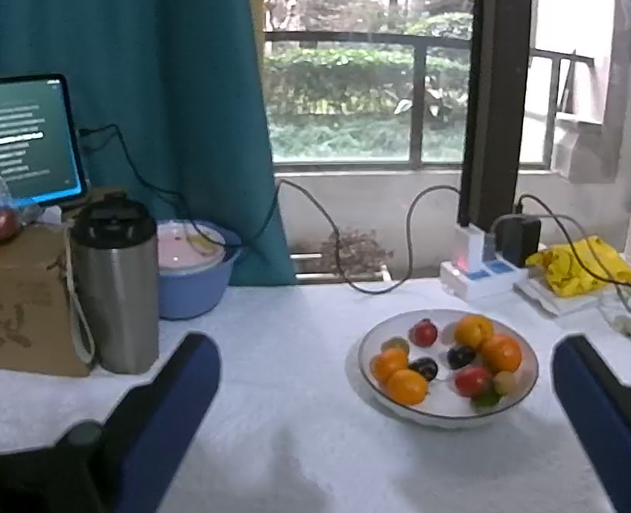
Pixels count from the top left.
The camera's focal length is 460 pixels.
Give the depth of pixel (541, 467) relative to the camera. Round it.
About 0.32 m from the camera.
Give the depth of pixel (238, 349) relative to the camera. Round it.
About 0.49 m from the camera.
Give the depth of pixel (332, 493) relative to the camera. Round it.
About 0.32 m from the camera.
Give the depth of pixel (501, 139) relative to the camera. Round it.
About 0.62 m from the camera.
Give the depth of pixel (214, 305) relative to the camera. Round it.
About 0.56 m from the camera.
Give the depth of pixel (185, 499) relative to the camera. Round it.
About 0.31 m from the camera.
